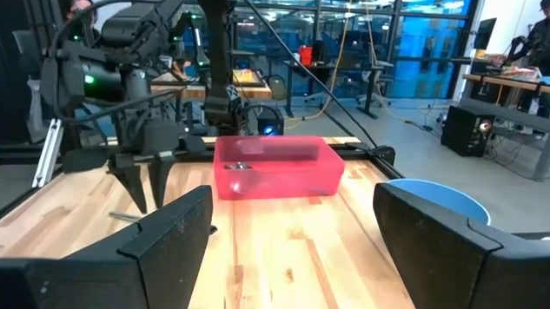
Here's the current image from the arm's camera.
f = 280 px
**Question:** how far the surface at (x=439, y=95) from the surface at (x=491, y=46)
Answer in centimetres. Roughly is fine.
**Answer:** Estimated: 136 centimetres.

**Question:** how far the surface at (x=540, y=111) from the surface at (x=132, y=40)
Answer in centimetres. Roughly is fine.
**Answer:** Estimated: 378 centimetres.

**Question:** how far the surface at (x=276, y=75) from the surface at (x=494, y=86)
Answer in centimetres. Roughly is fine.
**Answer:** Estimated: 278 centimetres.

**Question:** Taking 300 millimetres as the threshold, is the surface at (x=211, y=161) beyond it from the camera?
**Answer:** yes

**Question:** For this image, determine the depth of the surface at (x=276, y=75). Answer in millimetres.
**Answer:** The surface at (x=276, y=75) sits about 4342 millimetres away.

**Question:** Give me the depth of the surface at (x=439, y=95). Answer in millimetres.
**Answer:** Roughly 4821 millimetres.

